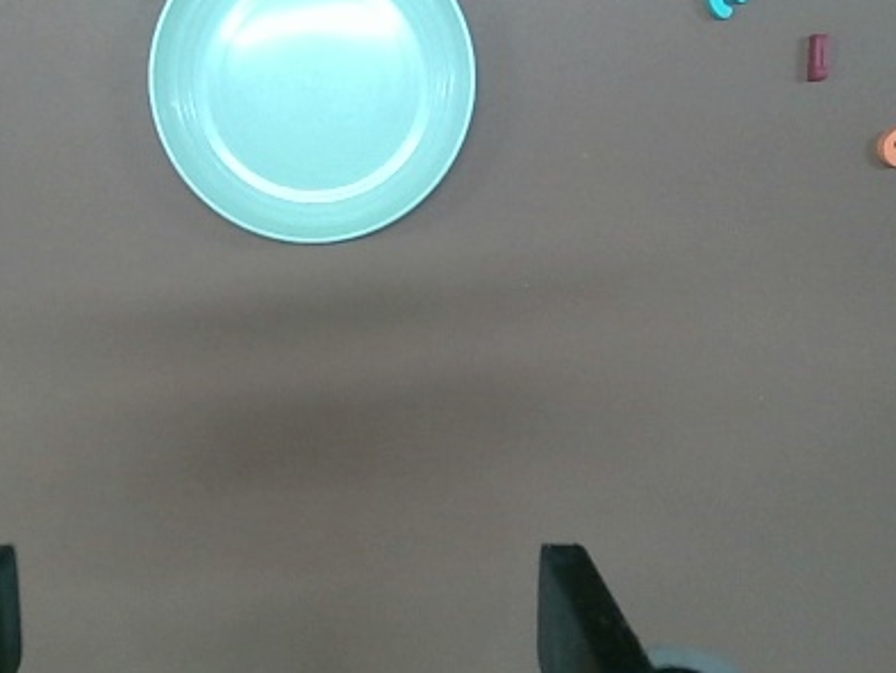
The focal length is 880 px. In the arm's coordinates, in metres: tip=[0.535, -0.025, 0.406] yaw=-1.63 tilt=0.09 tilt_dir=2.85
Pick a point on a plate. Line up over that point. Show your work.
Plate: pixel (312, 67)
Going straight down, the gripper lands at: (334, 217)
Offset right in the image ≈ -0.012 m
Offset up in the image ≈ 0.093 m
Image right, in the arm's axes = (cos(yaw), sin(yaw)) = (cos(-1.63), sin(-1.63)) = (-0.059, -0.998)
Image up, in the arm's axes = (-sin(yaw), cos(yaw)) = (0.998, -0.059)
Move = offset right × image right + offset up × image up = -0.012 × (-0.059, -0.998) + 0.093 × (0.998, -0.059) = (0.094, 0.006) m
Goal = tip + move = (0.535, -0.025) + (0.094, 0.006) = (0.629, -0.019) m
Distance to move = √(0.094² + 0.006²) = 0.094 m
Lined up before the move (within 0.02 m)? 0.094 ≥ 0.02, so no
